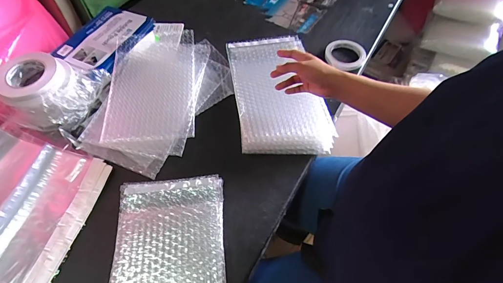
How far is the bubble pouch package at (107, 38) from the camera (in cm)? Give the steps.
Opposite edges: (51, 54), (153, 21)
Actual span ≈ 26.5 cm
Span in the image = sqrt((153 - 51)^2 + (54 - 21)^2) = 107 px
Focal length ≈ 290 px
Distance = focal length * actual span / span in the image = 290 * 26.5 / 107 = 71.8 cm
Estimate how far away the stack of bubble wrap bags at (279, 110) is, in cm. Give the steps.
Opposite edges: (281, 37), (281, 154)
Actual span ≈ 27.2 cm
Span in the image = 154 - 37 = 117 px
Distance = focal length * actual span / span in the image = 290 * 27.2 / 117 = 67.4 cm
